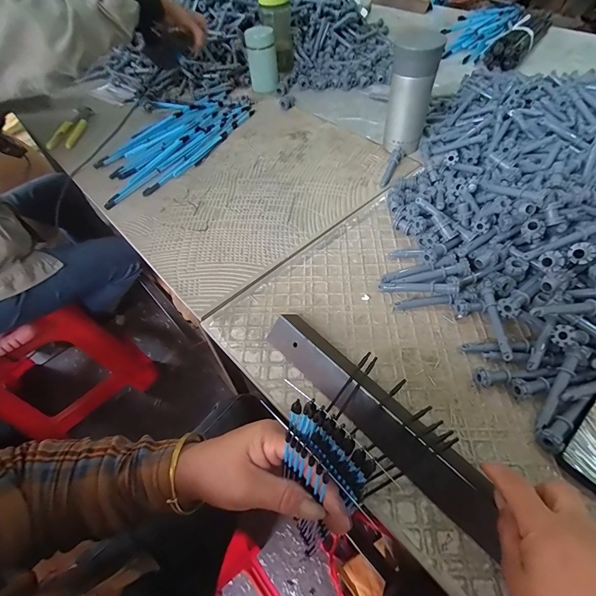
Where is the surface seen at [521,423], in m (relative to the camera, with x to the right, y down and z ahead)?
(0.219, 0.122, 0.330)

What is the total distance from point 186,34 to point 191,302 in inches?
24.30

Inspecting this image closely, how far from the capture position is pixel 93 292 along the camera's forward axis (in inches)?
34.24

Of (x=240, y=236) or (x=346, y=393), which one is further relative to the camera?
(x=240, y=236)

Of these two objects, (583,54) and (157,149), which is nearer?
(157,149)

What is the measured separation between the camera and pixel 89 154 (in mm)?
645

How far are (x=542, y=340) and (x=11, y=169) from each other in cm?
117.8

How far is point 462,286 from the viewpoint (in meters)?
0.423

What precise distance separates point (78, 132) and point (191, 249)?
463mm

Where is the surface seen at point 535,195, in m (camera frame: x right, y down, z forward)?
(0.281, -0.121, 0.399)

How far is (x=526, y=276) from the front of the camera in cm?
41.2

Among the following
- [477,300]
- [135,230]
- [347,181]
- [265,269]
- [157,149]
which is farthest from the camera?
[157,149]

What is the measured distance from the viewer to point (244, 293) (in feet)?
1.468

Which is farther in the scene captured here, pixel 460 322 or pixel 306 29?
pixel 306 29

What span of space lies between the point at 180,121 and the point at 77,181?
0.237 metres

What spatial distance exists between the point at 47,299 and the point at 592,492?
99.8 cm

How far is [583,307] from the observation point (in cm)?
34.5

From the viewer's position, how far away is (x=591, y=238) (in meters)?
0.389

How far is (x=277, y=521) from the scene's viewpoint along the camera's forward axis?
0.905 meters

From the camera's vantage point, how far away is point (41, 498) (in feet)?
0.921

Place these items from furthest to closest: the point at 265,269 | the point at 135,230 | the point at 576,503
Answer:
1. the point at 135,230
2. the point at 265,269
3. the point at 576,503

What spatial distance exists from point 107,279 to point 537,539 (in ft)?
3.076

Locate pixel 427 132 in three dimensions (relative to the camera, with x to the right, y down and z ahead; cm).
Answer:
(24.5, -31.1, 63.5)
